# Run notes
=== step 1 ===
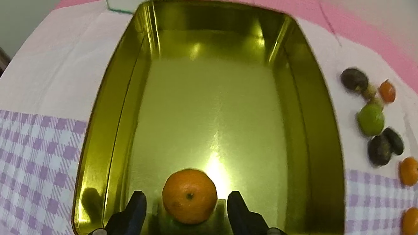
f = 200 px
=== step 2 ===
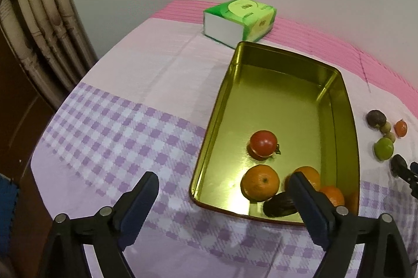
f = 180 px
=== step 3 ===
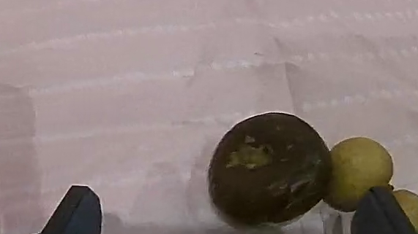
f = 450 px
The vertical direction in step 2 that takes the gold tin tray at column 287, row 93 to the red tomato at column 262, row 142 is down.
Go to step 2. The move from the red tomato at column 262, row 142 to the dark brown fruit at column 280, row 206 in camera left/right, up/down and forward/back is 0.01 metres to the right, 0.06 metres down and 0.04 metres back.
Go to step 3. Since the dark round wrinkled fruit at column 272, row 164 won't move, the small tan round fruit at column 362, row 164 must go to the left in the image to meet it.
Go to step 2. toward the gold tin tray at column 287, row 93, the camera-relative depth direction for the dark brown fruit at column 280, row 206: farther
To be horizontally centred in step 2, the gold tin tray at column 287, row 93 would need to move left.
